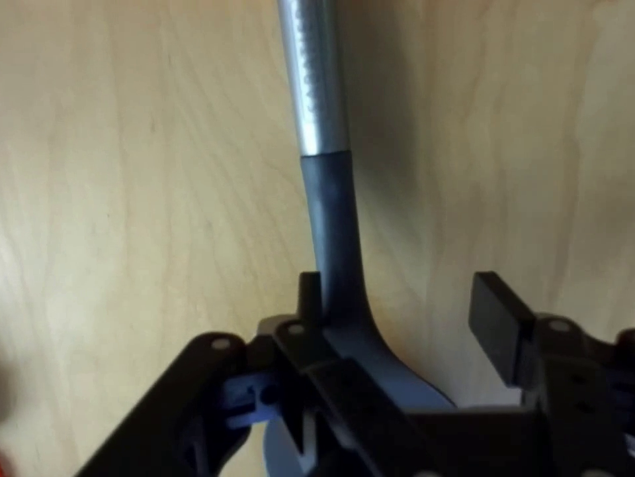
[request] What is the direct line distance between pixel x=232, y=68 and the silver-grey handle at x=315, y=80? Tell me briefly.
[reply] Straight-line distance, pixel x=232, y=68 to the silver-grey handle at x=315, y=80: 4.2 cm.
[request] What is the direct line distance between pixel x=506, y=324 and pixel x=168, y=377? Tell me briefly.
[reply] Straight-line distance, pixel x=506, y=324 to pixel x=168, y=377: 9.2 cm.
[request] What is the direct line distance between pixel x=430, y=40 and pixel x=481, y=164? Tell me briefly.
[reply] Straight-line distance, pixel x=430, y=40 to pixel x=481, y=164: 4.8 cm.
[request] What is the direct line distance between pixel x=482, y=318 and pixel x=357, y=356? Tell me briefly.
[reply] Straight-line distance, pixel x=482, y=318 to pixel x=357, y=356: 4.5 cm.
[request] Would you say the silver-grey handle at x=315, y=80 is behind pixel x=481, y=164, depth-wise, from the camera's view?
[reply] No
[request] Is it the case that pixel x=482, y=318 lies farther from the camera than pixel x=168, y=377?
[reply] Yes
